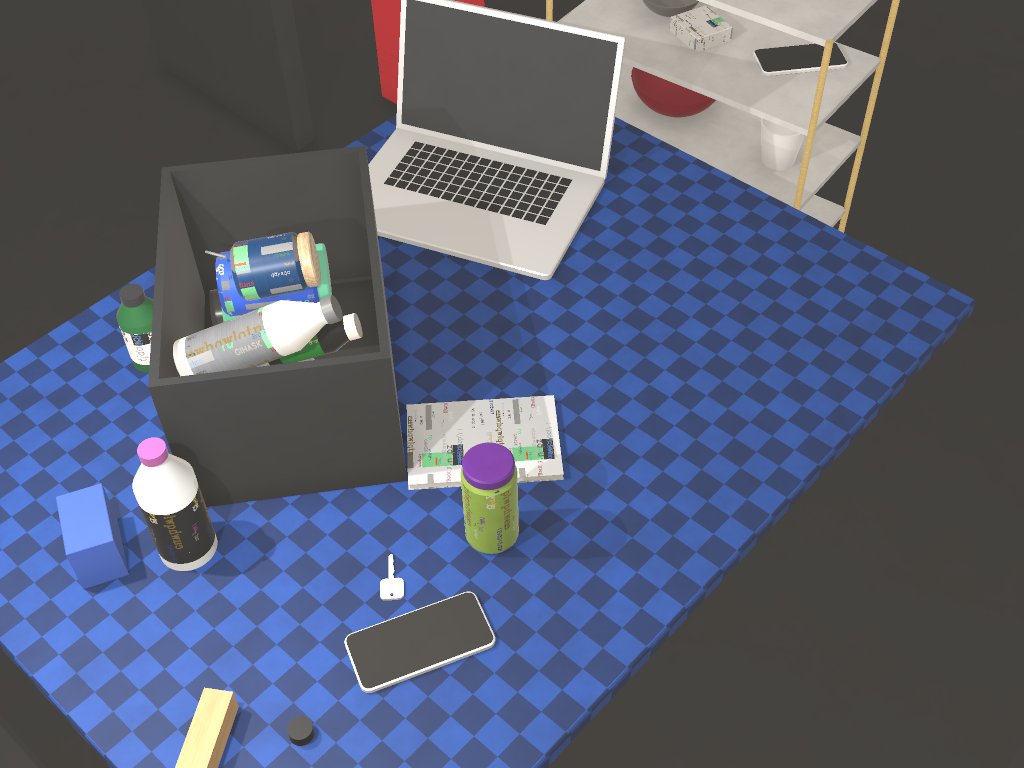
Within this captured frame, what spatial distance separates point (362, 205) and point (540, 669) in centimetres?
67.4

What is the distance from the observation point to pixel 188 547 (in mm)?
1389

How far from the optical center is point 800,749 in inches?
79.26

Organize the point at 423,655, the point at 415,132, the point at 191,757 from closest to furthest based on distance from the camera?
the point at 191,757 < the point at 423,655 < the point at 415,132

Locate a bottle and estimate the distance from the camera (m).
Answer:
(173,507), 1.332 m

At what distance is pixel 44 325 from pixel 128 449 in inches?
51.10

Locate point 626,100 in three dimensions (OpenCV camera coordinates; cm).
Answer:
(21.9, -54.1, 234.8)

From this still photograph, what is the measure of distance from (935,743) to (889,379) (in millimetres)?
756

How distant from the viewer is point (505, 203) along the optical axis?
1.826 m

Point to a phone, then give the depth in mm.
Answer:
[419,641], 1343 mm

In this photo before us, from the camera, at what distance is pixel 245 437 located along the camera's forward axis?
1.397 m

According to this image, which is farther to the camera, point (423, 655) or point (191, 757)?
point (423, 655)

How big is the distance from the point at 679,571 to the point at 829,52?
91.3 cm

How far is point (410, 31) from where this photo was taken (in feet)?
6.121

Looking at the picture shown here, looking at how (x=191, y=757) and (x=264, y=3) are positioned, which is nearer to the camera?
(x=191, y=757)

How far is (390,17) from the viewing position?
3.018 m

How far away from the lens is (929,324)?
1.661 meters

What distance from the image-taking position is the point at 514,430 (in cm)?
153.7

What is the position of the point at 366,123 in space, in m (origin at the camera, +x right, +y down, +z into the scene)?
(-0.375, -0.671, 3.170)
